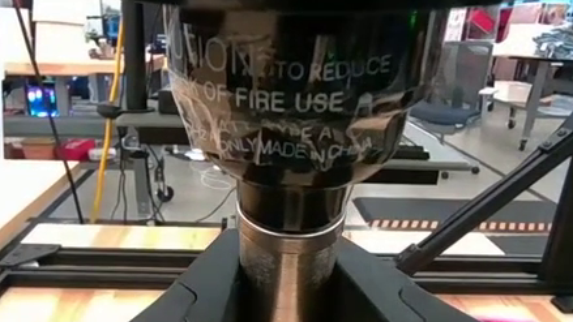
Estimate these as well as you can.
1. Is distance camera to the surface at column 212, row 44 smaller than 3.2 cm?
No
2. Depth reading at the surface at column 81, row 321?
40.5 cm
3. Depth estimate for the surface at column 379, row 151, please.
7.0 cm
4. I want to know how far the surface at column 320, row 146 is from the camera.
6.5 cm
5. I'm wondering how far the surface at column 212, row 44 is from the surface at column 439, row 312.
5.3 cm
